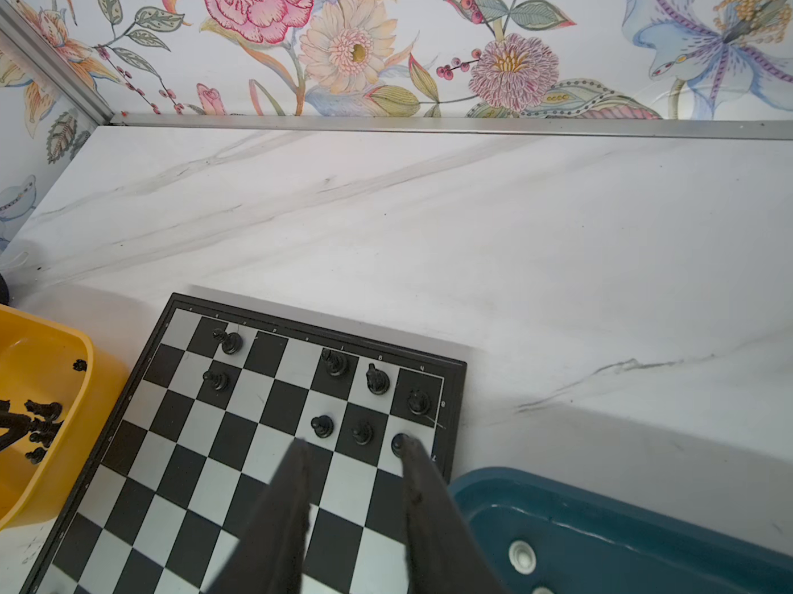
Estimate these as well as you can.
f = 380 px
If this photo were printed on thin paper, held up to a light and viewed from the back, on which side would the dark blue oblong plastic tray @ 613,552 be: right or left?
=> left
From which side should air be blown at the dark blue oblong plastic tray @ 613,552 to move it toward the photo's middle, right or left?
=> right
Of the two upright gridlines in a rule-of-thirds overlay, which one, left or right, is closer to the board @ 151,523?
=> left
